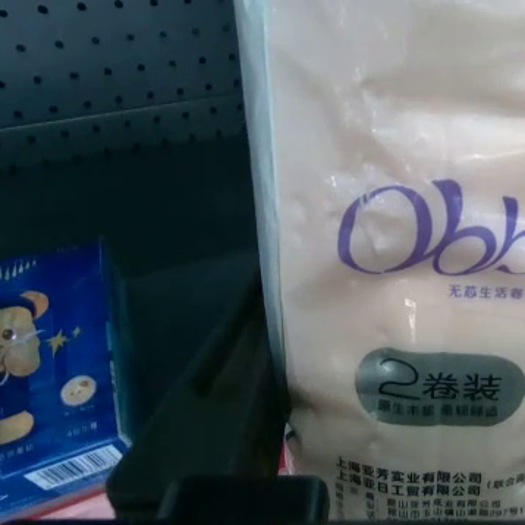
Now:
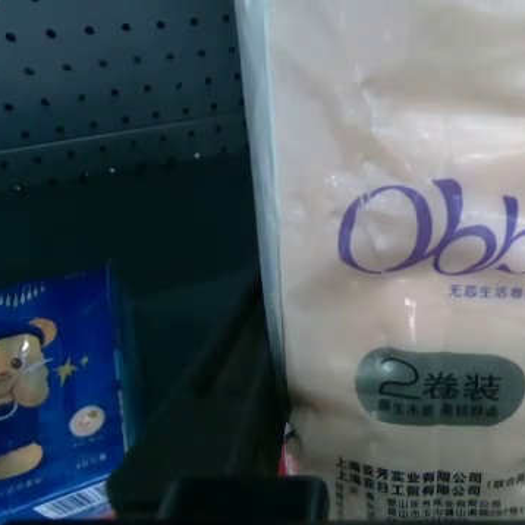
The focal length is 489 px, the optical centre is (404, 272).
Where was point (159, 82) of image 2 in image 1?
[152, 62]
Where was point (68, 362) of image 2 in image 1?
[59, 334]
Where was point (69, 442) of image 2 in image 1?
[60, 410]
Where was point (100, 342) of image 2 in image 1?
[92, 314]
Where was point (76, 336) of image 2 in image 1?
[69, 309]
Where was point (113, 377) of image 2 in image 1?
[105, 348]
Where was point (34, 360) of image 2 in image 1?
[25, 331]
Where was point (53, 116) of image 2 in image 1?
[46, 95]
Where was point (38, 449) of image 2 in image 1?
[29, 417]
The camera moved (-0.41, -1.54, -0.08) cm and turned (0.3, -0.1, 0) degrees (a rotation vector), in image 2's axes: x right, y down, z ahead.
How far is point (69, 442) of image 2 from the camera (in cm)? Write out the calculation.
Same point in image 1: (60, 410)
Lens distortion: small
Corrected for the turn = (60, 410) rotated by (-0.3, 0.1, 0) degrees = (61, 413)
Disparity in y = 413 − 442 = -29 px
Pixels from centre = 413 − 272 = 141 px
Depth = (focal length × move down − pixels from centre × move ahead) ÷ disparity = (489 × (-1.54) − 141 × (-0.08)) ÷ (-29) = (-753.06 − (-11.28)) ÷ (-29) = -741.78 ÷ (-29) = 25.6 cm
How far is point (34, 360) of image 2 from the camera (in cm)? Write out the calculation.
Same point in image 1: (25, 331)
Lens distortion: small
Corrected for the turn = (25, 331) rotated by (-0.3, 0.1, 0) degrees = (26, 334)
Disparity in y = 334 − 360 = -26 px
Pixels from centre = 334 − 272 = 62 px
Depth = (focal length × move down − pixels from centre × move ahead) ÷ disparity = (489 × (-1.54) − 62 × (-0.08)) ÷ (-26) = (-753.06 − (-4.96)) ÷ (-26) = -748.1 ÷ (-26) = 28.8 cm
